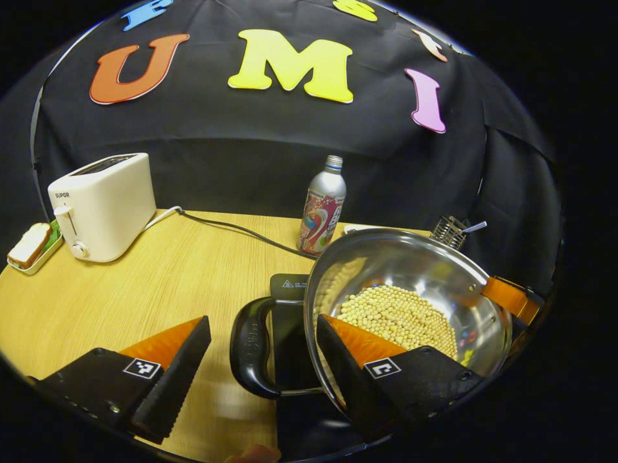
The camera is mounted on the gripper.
What distance separates the pot at (404,302) from the camera?
9.9 in
From the camera, how far is point (134,115)?
12.5 in
Estimate how far from the lens point (393,254) is.
11.1 in
what is distance of point (331,116) to the camera
19.2 in
Which is nearer to the camera, would you say: point (209,292) or point (439,278)?
point (209,292)
Estimate the camera's range to point (302,239).
14.0 in
Depth reading at point (131,235)?
10.3 in
